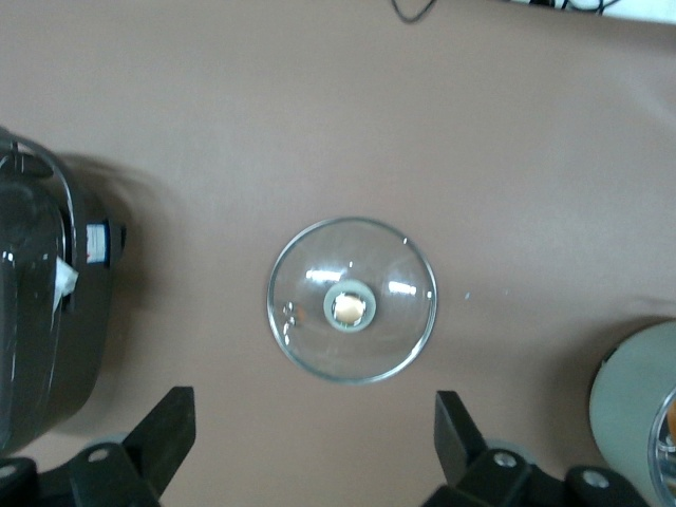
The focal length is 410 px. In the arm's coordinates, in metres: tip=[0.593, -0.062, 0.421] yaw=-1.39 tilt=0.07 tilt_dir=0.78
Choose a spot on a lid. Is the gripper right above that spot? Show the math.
Lid: pixel (353, 287)
Going straight down, the gripper lands at: (345, 296)
Error right in the image ≈ 0.011 m
Error up in the image ≈ 0.010 m
Image right, in the arm's axes = (cos(yaw), sin(yaw)) = (cos(-1.39), sin(-1.39)) = (0.180, -0.984)
Image up, in the arm's axes = (-sin(yaw), cos(yaw)) = (0.984, 0.180)
Move = error right × image right + error up × image up = 0.011 × (0.180, -0.984) + 0.010 × (0.984, 0.180) = (0.012, -0.009) m
New position = tip + move = (0.593, -0.062) + (0.012, -0.009) = (0.605, -0.071) m
Length of the move = √(0.012² + (-0.009)²) = 0.015 m
Lined up (within 0.02 m)? 0.015 < 0.02, so yes
